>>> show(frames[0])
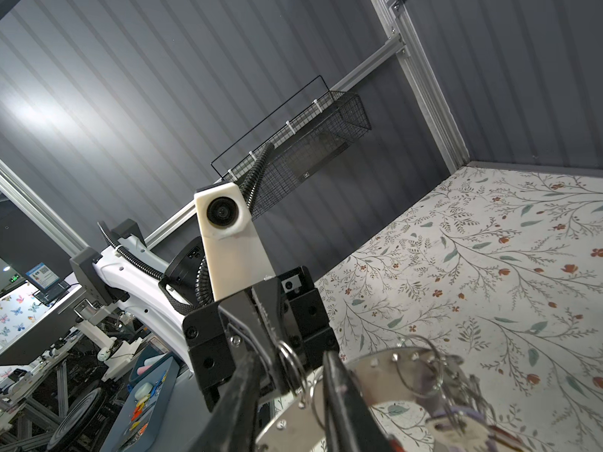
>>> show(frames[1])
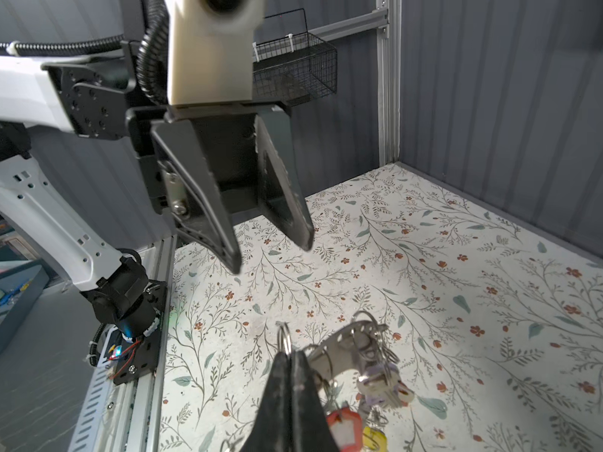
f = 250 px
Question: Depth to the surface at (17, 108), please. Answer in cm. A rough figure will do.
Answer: about 23 centimeters

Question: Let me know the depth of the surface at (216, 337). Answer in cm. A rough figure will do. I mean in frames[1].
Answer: about 45 centimeters

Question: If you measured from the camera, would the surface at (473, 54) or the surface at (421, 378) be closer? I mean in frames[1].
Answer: the surface at (421, 378)

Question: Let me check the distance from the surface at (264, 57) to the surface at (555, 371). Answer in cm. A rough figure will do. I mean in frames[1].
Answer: about 74 centimeters

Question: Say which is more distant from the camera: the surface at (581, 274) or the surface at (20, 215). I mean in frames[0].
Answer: the surface at (20, 215)

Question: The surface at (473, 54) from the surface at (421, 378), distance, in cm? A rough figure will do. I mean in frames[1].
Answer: about 58 centimeters

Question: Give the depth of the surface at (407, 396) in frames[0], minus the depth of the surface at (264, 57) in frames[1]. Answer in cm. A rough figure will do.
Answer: -48 centimeters

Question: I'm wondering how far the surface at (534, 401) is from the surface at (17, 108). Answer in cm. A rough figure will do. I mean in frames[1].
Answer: about 63 centimeters

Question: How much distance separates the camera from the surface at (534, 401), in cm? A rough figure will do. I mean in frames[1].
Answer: about 31 centimeters

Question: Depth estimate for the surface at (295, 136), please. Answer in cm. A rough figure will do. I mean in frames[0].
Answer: about 69 centimeters

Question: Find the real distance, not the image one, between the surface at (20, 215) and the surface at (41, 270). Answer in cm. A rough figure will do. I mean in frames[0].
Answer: about 16 centimeters

